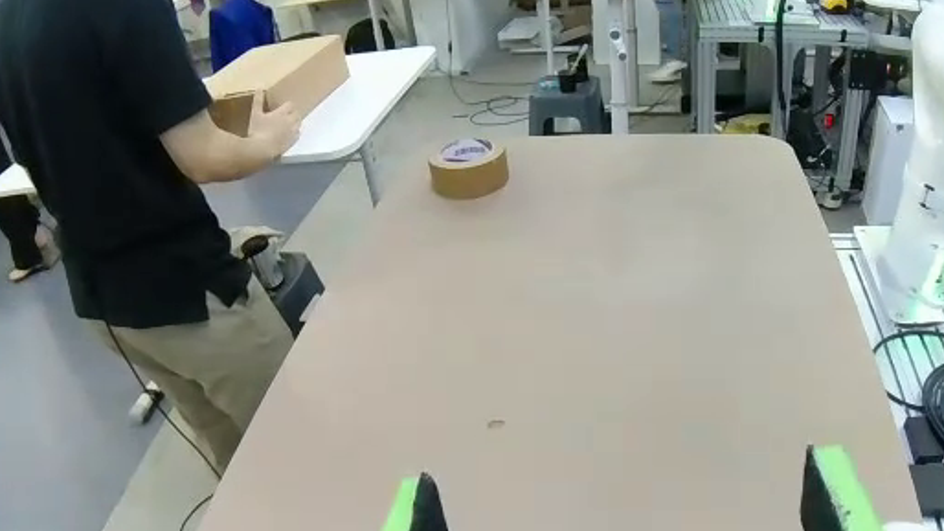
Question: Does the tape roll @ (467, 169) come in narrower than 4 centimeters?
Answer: no

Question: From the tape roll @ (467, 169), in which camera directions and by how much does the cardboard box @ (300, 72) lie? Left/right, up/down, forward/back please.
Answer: 40 centimeters left / 28 centimeters up / 37 centimeters forward

